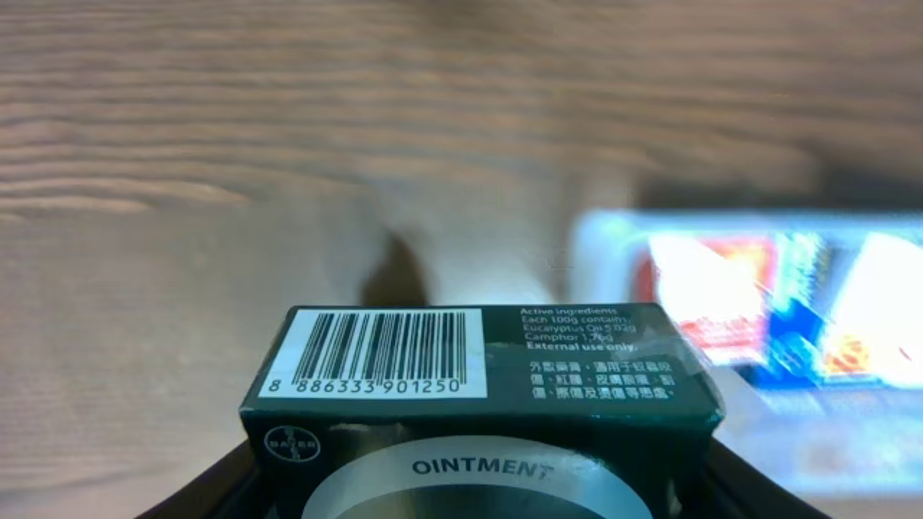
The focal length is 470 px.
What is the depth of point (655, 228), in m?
0.295
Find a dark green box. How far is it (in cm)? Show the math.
Pixel: (459, 411)
Opposite edges: (241, 411), (721, 411)
Size in the image = 721 - 241 = 480 px
True size ≈ 6.3 cm
Distance from the camera = focal length · true size / size in the image = 470 · 6.3 / 480 = 6.2 cm
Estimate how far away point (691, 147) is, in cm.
28.1
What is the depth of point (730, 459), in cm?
6.7
